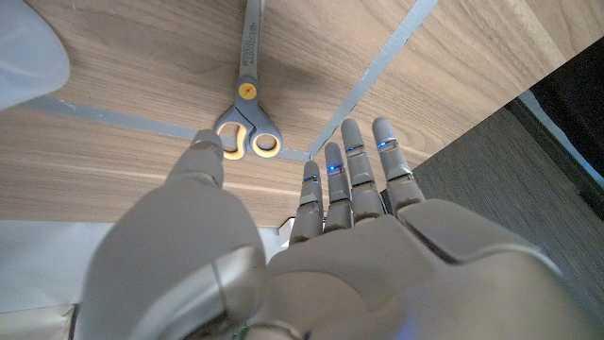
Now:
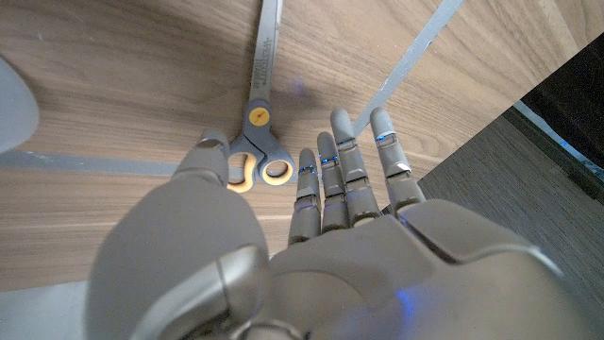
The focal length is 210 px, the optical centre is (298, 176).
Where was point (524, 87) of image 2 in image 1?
[509, 92]
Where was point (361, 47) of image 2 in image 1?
[341, 38]
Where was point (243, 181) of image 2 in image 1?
[235, 150]
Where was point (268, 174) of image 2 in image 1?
[258, 146]
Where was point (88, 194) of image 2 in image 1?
[105, 142]
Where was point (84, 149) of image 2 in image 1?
[103, 103]
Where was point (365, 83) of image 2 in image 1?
[346, 71]
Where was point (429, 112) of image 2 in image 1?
[412, 106]
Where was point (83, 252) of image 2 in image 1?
[99, 195]
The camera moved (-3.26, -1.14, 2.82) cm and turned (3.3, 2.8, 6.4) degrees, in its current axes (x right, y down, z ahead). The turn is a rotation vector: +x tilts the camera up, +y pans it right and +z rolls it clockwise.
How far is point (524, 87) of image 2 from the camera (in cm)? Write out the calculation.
In image 1: (509, 92)
Lens distortion: small, but non-square pixels can throw off triangulation
Depth ≈ 25.6 cm
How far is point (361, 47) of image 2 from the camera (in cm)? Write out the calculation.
In image 1: (341, 38)
Lens distortion: small, but non-square pixels can throw off triangulation
Depth ≈ 16.1 cm
